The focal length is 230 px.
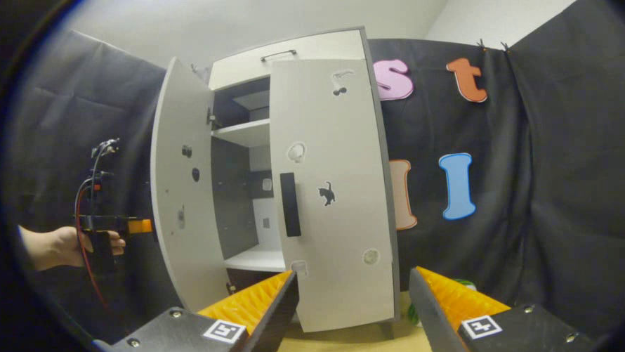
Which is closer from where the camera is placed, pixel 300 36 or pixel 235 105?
pixel 300 36

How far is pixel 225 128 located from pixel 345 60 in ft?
1.323

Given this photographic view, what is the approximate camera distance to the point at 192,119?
20.43 inches

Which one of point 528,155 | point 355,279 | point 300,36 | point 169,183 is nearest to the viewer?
point 169,183

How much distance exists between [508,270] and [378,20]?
2.717m

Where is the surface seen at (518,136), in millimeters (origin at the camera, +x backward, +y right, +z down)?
(-702, 944, -222)

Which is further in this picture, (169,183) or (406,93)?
(406,93)

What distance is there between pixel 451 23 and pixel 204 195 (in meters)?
2.403

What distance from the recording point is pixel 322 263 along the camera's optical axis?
489 millimetres

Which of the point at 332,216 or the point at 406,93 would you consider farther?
the point at 406,93

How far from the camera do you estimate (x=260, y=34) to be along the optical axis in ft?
6.375

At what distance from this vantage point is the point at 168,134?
1.408 feet

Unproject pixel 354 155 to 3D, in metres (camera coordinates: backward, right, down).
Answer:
(-0.511, 0.098, -0.054)

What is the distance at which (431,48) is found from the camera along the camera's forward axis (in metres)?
0.827

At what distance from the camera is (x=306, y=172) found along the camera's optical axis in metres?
0.496

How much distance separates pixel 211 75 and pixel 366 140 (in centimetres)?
57.2

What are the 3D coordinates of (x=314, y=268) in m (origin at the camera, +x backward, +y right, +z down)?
(-0.484, -0.001, 0.242)

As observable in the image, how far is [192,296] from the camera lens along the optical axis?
15.78 inches

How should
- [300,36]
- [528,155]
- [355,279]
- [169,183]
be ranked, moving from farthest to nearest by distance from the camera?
[528,155]
[300,36]
[355,279]
[169,183]

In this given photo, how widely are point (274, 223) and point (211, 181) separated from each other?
31.6 cm

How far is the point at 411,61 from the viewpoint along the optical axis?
0.838 meters

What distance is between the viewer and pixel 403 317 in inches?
24.45

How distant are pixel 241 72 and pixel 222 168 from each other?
0.342 meters
